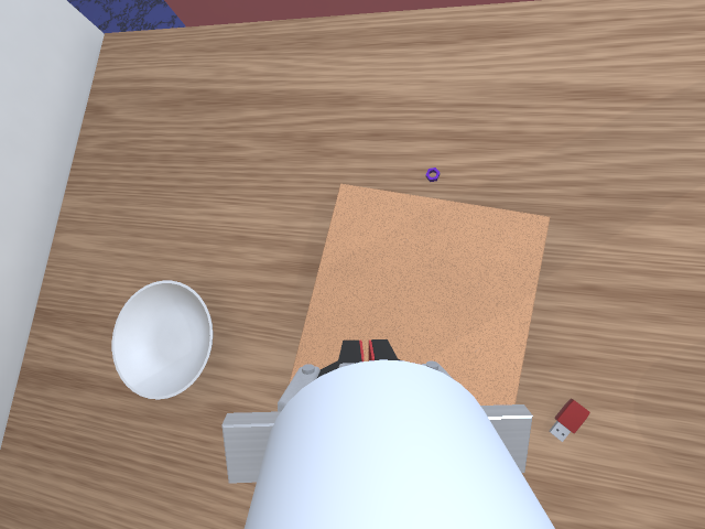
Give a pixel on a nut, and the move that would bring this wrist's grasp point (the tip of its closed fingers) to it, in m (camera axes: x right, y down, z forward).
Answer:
[433, 171], offset (0.081, -0.139, 0.224)

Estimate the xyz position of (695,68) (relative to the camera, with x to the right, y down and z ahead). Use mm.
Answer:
(332, -189, 346)

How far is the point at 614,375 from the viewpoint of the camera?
0.319 meters

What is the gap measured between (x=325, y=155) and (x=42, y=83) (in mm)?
400

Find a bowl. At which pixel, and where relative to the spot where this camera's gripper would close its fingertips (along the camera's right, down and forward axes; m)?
[162,339], offset (-0.229, 0.050, 0.261)

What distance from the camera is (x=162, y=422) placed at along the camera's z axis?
40.7cm

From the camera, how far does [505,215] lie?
0.337m

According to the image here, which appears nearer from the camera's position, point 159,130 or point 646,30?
point 646,30

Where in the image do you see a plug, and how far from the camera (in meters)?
(568, 419), 0.313 meters

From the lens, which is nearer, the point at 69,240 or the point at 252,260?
the point at 252,260

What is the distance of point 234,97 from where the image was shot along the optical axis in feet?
1.510

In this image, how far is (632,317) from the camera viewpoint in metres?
0.323

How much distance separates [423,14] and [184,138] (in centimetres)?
33.2

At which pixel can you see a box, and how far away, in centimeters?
(427, 287), 34.2 centimeters

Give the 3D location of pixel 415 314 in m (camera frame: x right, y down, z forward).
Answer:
(0.060, 0.048, 0.340)

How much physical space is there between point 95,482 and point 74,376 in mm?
126

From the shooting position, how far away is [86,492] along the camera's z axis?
0.414 m

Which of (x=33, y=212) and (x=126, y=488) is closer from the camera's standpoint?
(x=126, y=488)

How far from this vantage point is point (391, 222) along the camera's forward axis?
36.0cm

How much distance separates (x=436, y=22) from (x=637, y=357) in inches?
16.00

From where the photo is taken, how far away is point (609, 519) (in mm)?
302
